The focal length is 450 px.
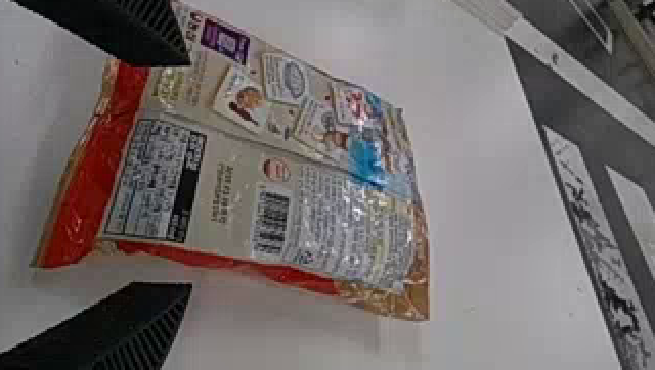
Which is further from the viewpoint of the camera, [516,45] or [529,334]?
[516,45]

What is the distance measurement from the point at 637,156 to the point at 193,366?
4.329 m

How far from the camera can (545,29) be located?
386.8 centimetres

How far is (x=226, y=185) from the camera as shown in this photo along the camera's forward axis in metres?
0.228

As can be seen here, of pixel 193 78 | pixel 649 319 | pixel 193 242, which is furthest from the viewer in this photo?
pixel 649 319

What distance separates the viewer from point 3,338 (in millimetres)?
184

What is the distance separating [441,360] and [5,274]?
0.845 feet

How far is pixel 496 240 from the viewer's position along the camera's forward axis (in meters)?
0.419

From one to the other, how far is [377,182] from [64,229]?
0.562 ft

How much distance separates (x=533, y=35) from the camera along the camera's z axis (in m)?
3.533

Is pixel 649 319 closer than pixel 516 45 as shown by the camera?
Yes

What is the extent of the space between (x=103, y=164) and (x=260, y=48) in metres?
0.125

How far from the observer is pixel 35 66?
247 mm

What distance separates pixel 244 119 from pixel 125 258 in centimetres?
9.4

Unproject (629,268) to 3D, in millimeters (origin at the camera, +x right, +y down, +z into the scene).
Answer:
(1692, 472, 2417)

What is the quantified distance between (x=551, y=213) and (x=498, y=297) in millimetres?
185

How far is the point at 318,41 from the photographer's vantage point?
1.357ft

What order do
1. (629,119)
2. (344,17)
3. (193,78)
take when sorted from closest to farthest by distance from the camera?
(193,78) → (344,17) → (629,119)

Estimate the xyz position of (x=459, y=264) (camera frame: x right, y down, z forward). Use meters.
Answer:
(0.111, 0.067, 0.371)

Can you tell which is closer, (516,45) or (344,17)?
(344,17)

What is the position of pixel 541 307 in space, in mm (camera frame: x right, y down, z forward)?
(199, 114, 407)

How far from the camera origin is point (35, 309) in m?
0.195

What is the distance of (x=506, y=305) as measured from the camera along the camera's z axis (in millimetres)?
379
